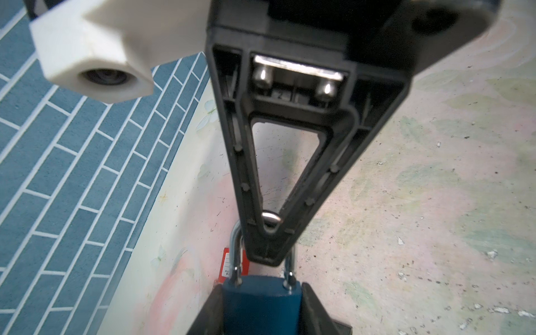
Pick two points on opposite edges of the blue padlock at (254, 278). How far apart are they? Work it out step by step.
Real span ≈ 3.2 cm
Edges: (229, 278), (295, 278)
Span in pixels = 295 − 229 = 66 px
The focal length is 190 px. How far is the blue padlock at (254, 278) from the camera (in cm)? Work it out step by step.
Depth = focal length × real span ÷ span in pixels = 190 × 3.2 ÷ 66 = 9.2 cm
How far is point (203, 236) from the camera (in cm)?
35.5
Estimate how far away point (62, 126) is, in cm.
37.9
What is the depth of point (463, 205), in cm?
18.2
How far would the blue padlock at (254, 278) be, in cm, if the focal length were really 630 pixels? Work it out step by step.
Depth = focal length × real span ÷ span in pixels = 630 × 3.2 ÷ 66 = 30.5 cm
